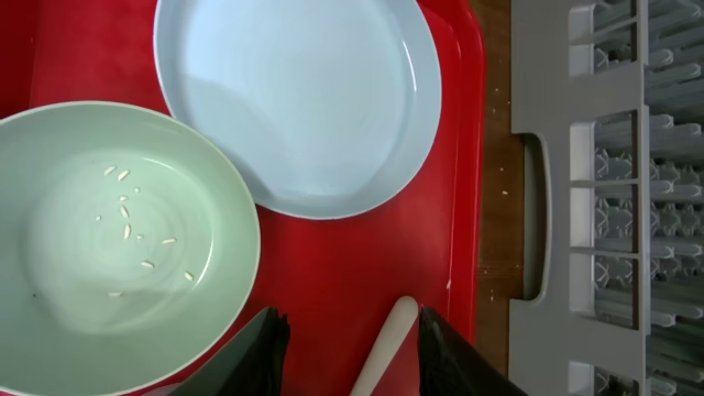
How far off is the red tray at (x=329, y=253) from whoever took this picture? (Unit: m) 0.241 m
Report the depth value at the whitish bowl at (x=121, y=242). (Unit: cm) 18.4 cm
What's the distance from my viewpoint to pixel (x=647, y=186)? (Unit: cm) 24.3 cm
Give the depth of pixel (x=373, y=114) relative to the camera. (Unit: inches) 10.1 in
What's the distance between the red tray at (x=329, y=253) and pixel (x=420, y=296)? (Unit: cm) 8.6 cm
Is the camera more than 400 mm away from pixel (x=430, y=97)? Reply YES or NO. NO
